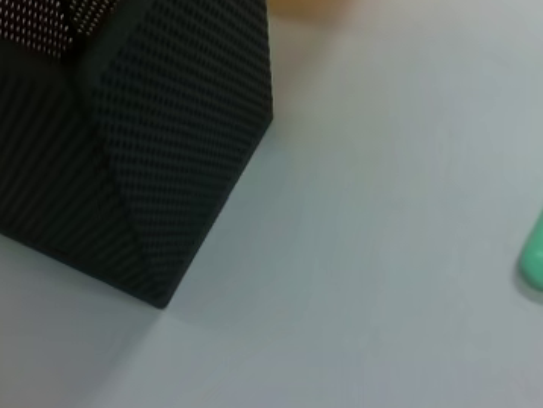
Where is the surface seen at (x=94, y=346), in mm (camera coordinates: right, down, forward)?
(-47, 38, 247)

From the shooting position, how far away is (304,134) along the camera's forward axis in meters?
0.277

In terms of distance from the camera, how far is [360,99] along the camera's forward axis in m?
0.282

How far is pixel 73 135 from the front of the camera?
18.0cm

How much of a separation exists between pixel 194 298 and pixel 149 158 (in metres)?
0.062

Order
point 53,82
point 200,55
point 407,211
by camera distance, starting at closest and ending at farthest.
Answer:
1. point 53,82
2. point 200,55
3. point 407,211

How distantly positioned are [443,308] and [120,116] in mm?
110

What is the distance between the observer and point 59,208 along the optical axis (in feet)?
0.723

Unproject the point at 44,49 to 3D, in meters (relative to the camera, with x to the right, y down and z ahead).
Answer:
(-0.067, -0.046, 0.269)

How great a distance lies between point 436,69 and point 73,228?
12.4cm

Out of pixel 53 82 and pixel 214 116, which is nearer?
pixel 53 82

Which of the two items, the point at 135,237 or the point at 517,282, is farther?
the point at 517,282

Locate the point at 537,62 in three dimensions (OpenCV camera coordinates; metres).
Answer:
(0.079, -0.042, 0.285)

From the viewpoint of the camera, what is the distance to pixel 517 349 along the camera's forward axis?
243mm

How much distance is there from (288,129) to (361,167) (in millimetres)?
25

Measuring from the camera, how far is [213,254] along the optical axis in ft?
0.849

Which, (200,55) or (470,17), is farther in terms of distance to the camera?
(470,17)

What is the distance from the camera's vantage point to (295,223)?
0.860ft

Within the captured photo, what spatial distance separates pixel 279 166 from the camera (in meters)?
0.272

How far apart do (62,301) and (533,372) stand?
12.3cm

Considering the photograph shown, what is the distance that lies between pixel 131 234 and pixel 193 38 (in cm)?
4.9

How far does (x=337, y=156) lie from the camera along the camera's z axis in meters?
0.273

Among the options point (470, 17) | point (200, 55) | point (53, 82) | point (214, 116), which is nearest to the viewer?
point (53, 82)
